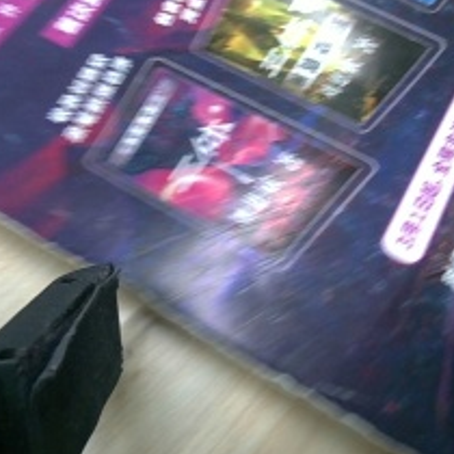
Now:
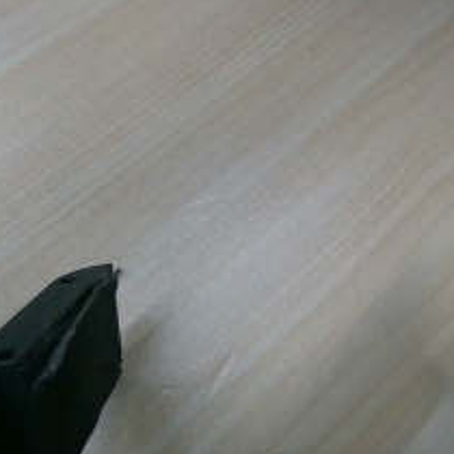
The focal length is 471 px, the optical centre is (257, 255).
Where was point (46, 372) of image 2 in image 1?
on the gripper
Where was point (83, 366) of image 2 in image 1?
on the gripper
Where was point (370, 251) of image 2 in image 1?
out of view
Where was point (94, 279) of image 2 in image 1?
on the gripper
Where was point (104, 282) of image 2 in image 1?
on the gripper
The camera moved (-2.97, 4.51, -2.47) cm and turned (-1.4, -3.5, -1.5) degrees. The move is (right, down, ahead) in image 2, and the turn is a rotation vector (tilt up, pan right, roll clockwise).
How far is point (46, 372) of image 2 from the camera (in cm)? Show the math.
Same point in image 1: it moves with the camera, so can't triangulate
Depth ≈ 6.5 cm
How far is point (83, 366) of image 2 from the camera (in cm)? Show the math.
Same point in image 1: it moves with the camera, so can't triangulate
Depth ≈ 7.5 cm
